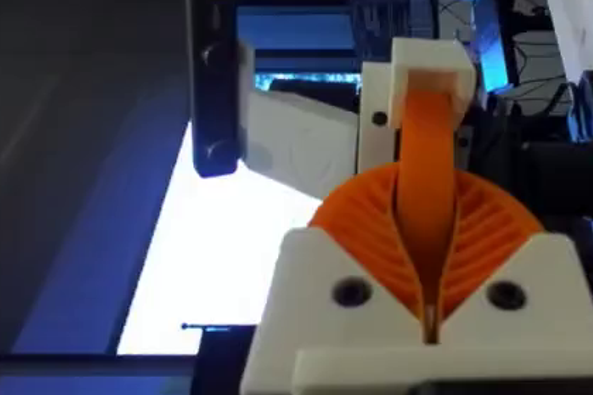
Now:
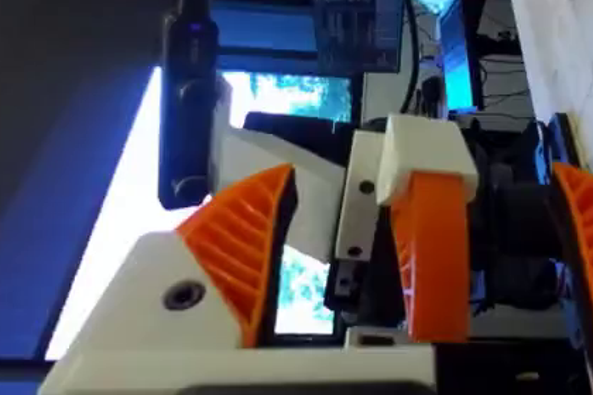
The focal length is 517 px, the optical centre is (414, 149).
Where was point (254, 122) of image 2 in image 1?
[279, 85]
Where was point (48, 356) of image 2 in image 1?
[120, 350]
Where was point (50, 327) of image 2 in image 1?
[120, 324]
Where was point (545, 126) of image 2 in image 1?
[576, 86]
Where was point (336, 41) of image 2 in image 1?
[372, 35]
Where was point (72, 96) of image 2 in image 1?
[129, 106]
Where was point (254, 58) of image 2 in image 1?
[297, 59]
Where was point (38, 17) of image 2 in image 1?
[95, 34]
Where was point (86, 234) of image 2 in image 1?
[149, 235]
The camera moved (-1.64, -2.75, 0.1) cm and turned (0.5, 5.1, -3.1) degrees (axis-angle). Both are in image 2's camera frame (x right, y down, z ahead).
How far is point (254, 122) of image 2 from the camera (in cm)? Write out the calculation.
Same point in image 1: (279, 85)
Lens distortion: small
Without the rotation = (279, 85) rotated by (-0.5, -5.1, 3.1) degrees = (232, 79)
Parallax in y = 79 - 122 = -43 px
Pixels from centre = 79 - 149 = -70 px
Depth = (focal length · move down - pixels from centre · move ahead) / parallax = (517 · (-2.75) - (-70) · 0.1) / (-43) = (-1421.75 - (-7)) / (-43) = -1414.75 / (-43) = 32.9 cm
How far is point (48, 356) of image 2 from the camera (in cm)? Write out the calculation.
Same point in image 1: (120, 350)
Lens distortion: small
Without the rotation = (120, 350) rotated by (-0.5, -5.1, 3.1) degrees = (43, 349)
Parallax in y = 349 - 356 = -7 px, too small to triangulate
Estimated depth ≈ 196.5 cm
